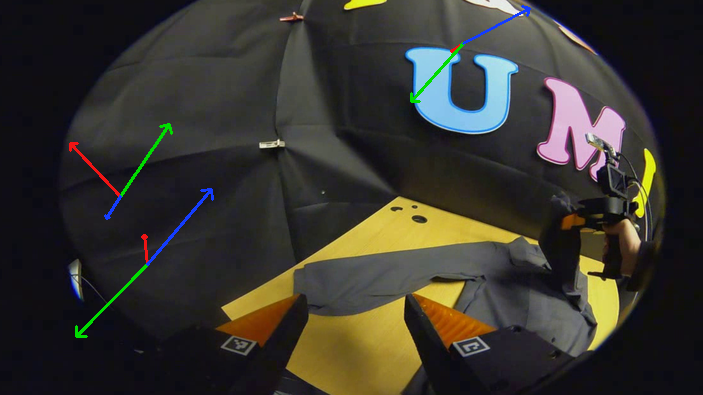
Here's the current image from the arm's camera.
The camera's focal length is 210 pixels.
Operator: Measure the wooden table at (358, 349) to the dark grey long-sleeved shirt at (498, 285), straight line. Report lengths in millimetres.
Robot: Approx. 362 mm
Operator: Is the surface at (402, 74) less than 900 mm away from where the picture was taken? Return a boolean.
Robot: True
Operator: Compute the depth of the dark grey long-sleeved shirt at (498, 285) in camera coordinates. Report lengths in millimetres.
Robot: Approx. 348 mm
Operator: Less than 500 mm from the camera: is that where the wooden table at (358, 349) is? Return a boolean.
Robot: True
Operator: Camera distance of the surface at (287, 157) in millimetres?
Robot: Approx. 741 mm
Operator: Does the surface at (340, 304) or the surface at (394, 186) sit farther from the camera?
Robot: The surface at (394, 186)
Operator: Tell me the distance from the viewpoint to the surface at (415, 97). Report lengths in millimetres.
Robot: Approx. 546 mm
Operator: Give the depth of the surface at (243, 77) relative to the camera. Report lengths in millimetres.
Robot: Approx. 537 mm
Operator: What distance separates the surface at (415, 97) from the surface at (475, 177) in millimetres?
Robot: Approx. 349 mm
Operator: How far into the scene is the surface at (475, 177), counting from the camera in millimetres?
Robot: Approx. 568 mm
